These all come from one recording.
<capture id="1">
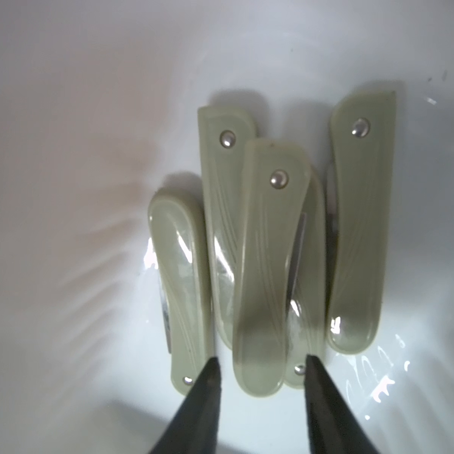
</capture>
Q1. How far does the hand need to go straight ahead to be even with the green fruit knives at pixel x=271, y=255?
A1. approximately 18 millimetres

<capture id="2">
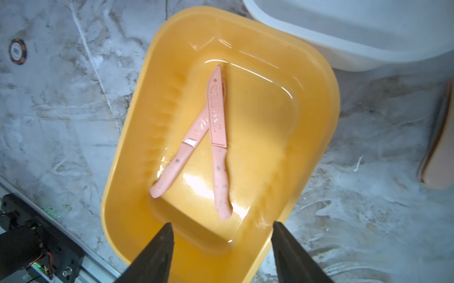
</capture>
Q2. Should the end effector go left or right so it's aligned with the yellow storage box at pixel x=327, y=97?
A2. right

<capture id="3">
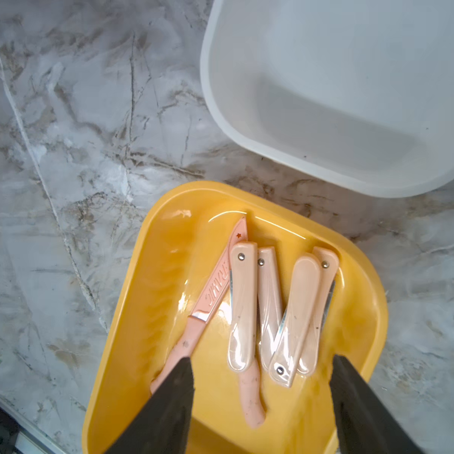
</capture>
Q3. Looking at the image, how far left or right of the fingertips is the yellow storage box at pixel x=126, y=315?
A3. left 101 millimetres

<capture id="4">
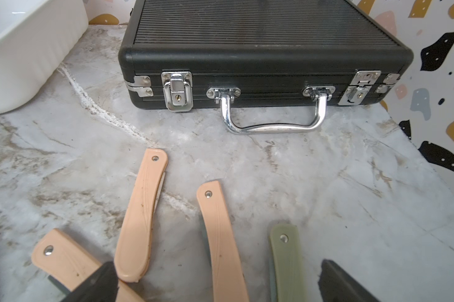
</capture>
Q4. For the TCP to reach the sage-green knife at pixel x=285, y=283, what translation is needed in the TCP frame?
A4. right 41 millimetres; down 43 millimetres; forward 24 millimetres

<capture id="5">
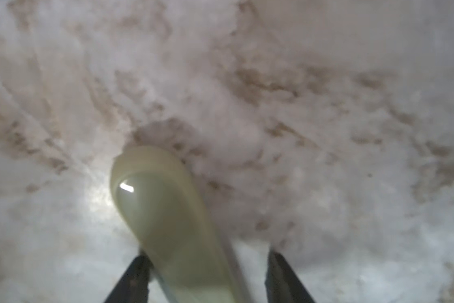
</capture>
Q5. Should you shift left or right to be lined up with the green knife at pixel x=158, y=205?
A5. left

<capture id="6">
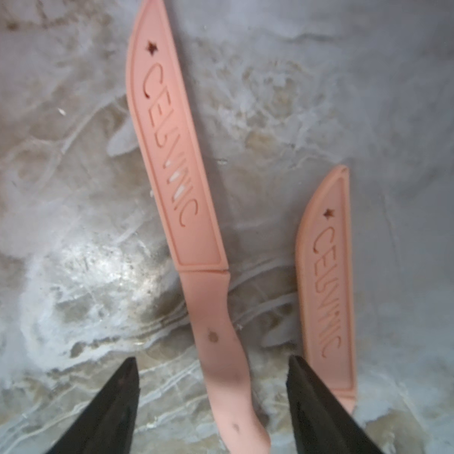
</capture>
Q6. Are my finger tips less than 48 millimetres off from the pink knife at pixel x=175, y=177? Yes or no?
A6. no

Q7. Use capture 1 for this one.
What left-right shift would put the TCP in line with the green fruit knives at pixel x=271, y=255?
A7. right 2 millimetres

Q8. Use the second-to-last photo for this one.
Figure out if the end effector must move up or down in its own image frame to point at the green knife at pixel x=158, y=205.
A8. up

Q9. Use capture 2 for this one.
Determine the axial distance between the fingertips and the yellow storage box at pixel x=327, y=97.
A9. approximately 55 millimetres

